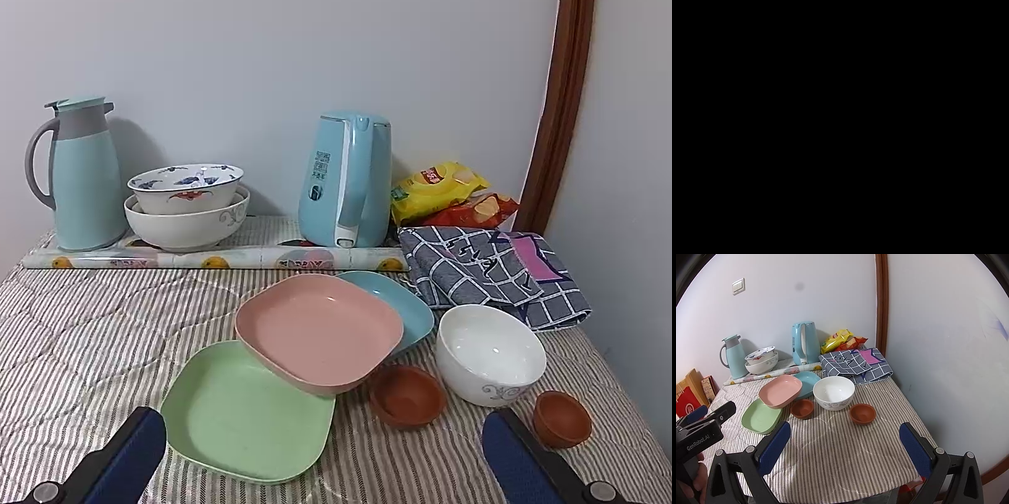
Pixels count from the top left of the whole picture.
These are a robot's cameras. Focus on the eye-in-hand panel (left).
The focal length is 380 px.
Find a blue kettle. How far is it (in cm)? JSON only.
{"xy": [347, 180], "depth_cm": 46.0}
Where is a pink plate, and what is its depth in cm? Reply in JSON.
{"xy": [319, 333], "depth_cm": 37.7}
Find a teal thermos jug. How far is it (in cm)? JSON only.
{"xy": [82, 176], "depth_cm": 45.8}
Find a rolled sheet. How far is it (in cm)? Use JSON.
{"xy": [215, 261], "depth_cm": 50.1}
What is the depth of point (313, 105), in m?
0.583
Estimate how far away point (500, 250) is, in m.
0.521
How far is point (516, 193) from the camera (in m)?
0.729
